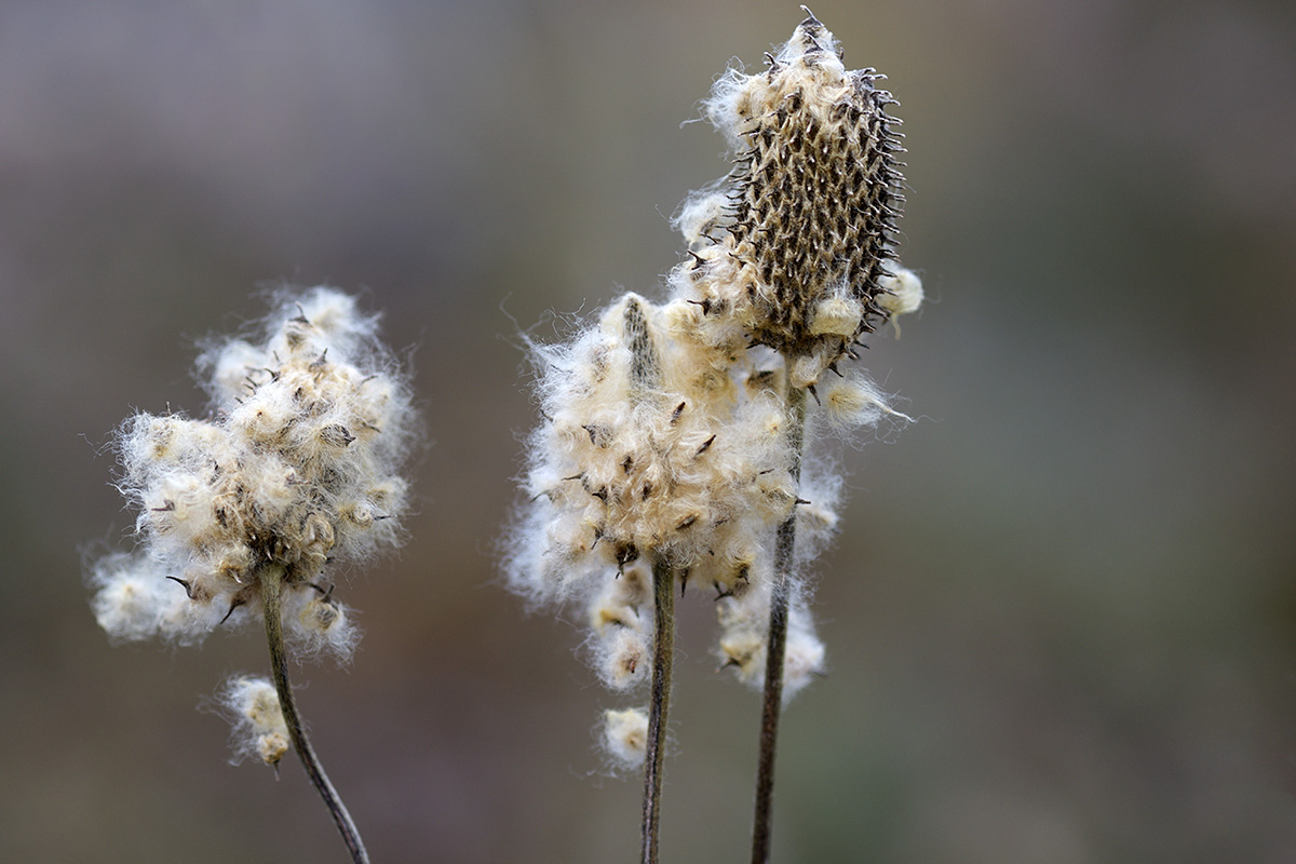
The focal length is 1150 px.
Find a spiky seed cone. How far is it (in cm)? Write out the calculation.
Position in the image: (814, 197)
Opposite edges: (814, 18), (819, 365)
Span in pixels = √((819 - 814)² + (365 - 18)²) = 347 px
Physical span ≈ 2.2 cm
Depth = focal length · physical span / span in pixels = 1150 · 2.2 / 347 = 7.3 cm
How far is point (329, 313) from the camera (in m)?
0.085
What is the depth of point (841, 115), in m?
0.071
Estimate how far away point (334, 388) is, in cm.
7.7
